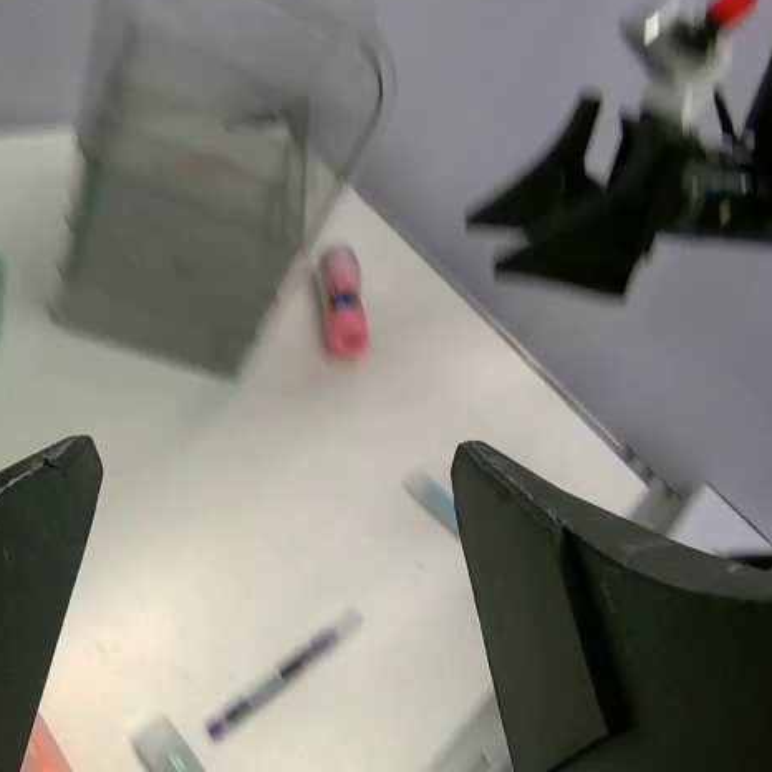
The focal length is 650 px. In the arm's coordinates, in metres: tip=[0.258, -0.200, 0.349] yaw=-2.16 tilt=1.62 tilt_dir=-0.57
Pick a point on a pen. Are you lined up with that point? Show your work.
Pen: pixel (279, 688)
Spot straight below the gripper: (80, 763)
Offset right in the picture ≈ 0.122 m
Offset up in the picture ≈ 0.056 m
Picture right, in the arm's axes = (cos(yaw), sin(yaw)) = (cos(-2.16), sin(-2.16)) = (-0.556, -0.831)
Picture up, in the arm's axes = (-sin(yaw), cos(yaw)) = (0.831, -0.556)
Move = offset right × picture right + offset up × picture up = 0.122 × (-0.556, -0.831) + 0.056 × (0.831, -0.556) = (-0.021, -0.133) m
New position = tip + move = (0.258, -0.200) + (-0.021, -0.133) = (0.237, -0.333) m
Length of the move = √((-0.021)² + (-0.133)²) = 0.135 m
Lined up (within 0.02 m)? 0.135 ≥ 0.02, so no
